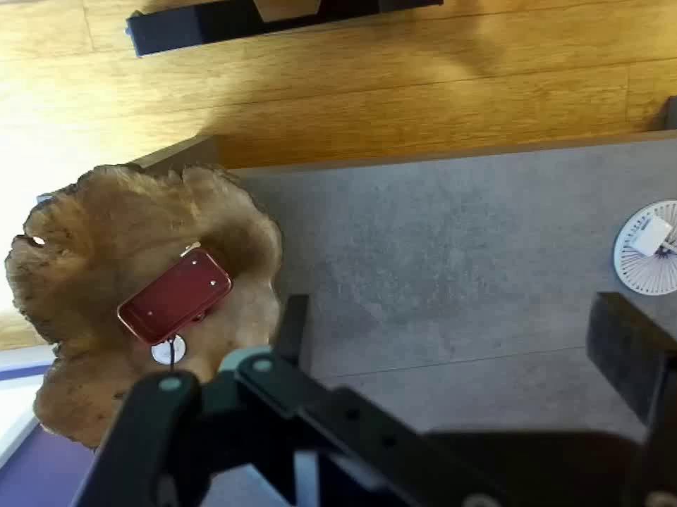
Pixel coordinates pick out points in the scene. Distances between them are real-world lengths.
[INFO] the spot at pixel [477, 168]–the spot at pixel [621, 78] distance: 88.9 centimeters
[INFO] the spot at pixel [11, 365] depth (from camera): 123.8 centimeters
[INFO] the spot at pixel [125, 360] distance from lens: 49.9 centimeters
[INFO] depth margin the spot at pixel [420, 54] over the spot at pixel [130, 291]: 62.7 centimeters
